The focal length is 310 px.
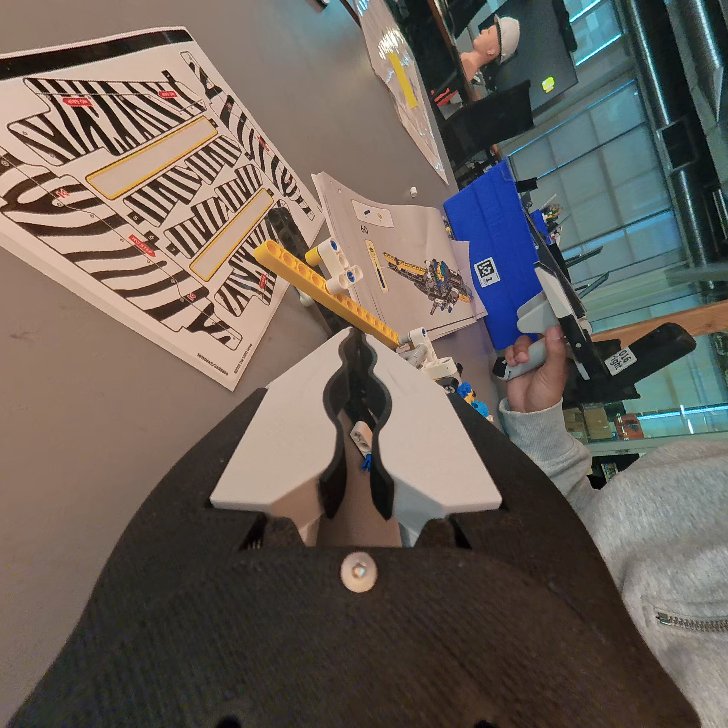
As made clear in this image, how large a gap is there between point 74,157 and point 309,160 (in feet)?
0.47

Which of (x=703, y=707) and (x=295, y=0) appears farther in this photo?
(x=295, y=0)

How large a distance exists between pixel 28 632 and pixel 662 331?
51.1 cm

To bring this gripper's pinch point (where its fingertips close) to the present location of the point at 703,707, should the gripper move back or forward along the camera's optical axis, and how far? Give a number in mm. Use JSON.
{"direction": "forward", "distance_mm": 24}

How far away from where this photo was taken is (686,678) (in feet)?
0.62

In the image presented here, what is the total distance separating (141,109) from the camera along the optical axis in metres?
0.12

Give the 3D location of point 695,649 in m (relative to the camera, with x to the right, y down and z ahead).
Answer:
(0.213, 0.183, 0.196)

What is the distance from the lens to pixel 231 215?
0.459ft

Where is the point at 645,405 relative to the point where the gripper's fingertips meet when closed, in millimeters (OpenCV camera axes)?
(4587, 698, 4830)

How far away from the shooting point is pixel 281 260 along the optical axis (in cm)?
12.2

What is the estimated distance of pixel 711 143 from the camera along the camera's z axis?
144.40 inches

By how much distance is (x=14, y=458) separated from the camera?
0.07 meters

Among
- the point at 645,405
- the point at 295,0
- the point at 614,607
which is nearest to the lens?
the point at 614,607

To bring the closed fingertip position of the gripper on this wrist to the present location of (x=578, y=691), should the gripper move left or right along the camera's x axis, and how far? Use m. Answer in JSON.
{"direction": "right", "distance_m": 0.027}

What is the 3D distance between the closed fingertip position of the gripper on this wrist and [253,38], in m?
0.20

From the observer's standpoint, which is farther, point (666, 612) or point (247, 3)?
point (666, 612)

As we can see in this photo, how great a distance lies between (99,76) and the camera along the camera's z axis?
0.11 meters

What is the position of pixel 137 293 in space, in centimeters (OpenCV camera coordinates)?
(-7.4, -2.3, 10.0)

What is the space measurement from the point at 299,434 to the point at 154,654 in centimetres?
4.6

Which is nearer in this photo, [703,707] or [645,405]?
[703,707]

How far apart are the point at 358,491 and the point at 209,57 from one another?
0.23 metres

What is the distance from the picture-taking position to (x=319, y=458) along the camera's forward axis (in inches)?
2.91

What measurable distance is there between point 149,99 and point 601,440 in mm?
5600

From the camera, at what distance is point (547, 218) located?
228.6cm

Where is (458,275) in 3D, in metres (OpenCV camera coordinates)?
(0.100, -0.095, 0.325)

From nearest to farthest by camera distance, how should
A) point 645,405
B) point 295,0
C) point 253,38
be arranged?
point 253,38, point 295,0, point 645,405
